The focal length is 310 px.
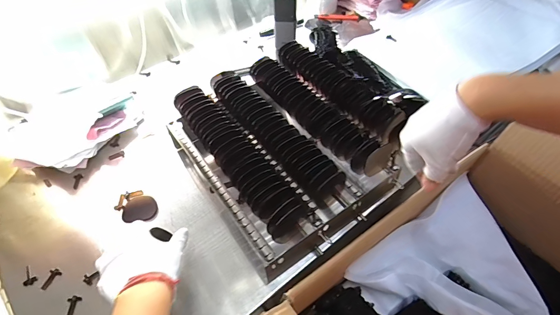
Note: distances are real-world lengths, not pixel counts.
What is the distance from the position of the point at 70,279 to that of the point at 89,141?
247mm

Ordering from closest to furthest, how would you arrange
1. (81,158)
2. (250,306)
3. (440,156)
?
(440,156) → (250,306) → (81,158)

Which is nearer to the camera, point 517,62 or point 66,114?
point 66,114

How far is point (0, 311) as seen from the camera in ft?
1.29

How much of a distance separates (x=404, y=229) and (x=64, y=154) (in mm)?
614

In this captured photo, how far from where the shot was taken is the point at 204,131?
17.82 inches

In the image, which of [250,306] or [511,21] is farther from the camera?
[511,21]

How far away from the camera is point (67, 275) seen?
42.8cm

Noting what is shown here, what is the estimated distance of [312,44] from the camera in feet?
2.67

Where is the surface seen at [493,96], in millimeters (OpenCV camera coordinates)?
(190, -54, 275)

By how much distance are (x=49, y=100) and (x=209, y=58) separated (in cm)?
36.3

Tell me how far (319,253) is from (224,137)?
214 mm

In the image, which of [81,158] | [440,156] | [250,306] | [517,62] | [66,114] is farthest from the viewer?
[517,62]

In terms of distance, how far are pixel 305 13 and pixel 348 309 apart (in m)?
0.81

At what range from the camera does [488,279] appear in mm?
486

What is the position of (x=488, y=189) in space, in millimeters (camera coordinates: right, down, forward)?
(365, 57, 543)

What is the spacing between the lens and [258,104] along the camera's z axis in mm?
496

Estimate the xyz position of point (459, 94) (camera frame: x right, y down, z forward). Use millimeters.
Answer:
(163, -57, 281)

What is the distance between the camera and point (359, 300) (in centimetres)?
48.0

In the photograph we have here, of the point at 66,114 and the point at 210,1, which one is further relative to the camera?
the point at 210,1

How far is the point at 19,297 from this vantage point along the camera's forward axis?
1.343 feet

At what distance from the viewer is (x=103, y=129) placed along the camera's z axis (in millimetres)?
576

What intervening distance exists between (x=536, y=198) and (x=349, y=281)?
1.047 ft
